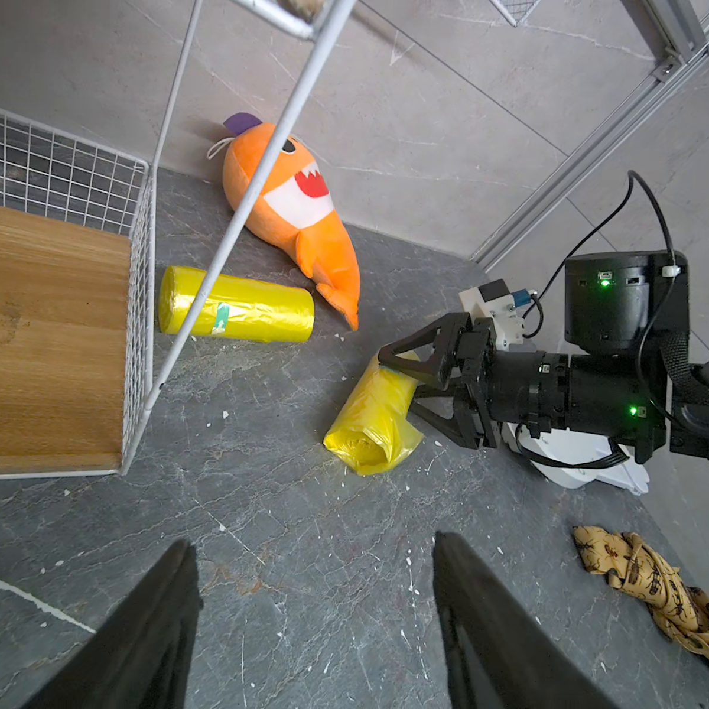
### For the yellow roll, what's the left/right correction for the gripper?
right 1.7 in

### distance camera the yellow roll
about 12.4 in

